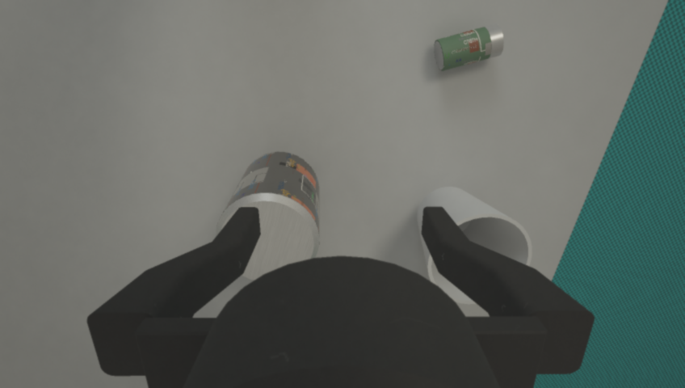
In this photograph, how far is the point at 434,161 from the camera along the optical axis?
1.206ft

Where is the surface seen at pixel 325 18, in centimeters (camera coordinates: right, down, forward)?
(-1.4, -14.6, 31.4)

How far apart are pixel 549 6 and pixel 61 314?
0.569m

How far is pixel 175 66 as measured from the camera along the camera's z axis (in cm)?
32.1

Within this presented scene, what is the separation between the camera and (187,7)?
0.305 m

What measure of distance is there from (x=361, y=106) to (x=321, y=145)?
52 mm

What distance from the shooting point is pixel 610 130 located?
366 mm

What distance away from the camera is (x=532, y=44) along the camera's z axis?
0.331 m

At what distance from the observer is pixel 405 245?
0.402 metres

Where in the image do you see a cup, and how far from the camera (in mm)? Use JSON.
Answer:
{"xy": [476, 231], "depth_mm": 379}

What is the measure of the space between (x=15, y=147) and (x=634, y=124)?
1516 mm

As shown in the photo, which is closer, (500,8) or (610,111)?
(500,8)

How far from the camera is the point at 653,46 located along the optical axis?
43.98 inches

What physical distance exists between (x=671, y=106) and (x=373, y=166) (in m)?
1.328

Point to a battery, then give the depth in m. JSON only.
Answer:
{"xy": [468, 47], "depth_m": 0.304}

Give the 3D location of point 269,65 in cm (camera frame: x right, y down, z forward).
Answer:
(-6.3, -11.1, 32.5)

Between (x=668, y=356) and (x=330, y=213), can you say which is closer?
(x=330, y=213)

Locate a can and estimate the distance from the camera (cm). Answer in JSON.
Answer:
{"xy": [279, 210], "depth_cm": 25.8}

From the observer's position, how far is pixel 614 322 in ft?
5.000

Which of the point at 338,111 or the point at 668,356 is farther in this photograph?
the point at 668,356
